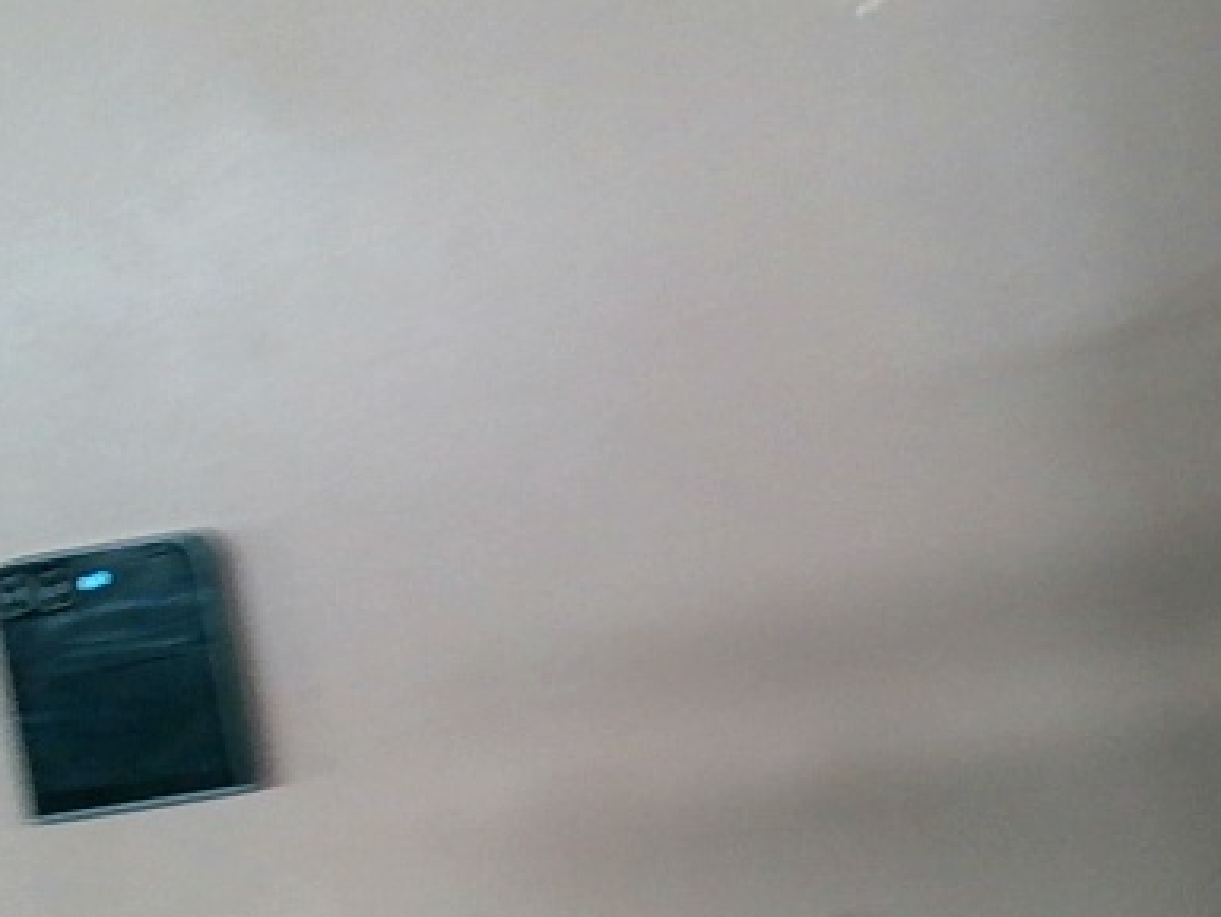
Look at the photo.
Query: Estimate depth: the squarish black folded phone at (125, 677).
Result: 38.9 centimetres
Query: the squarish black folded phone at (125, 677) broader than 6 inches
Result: nope
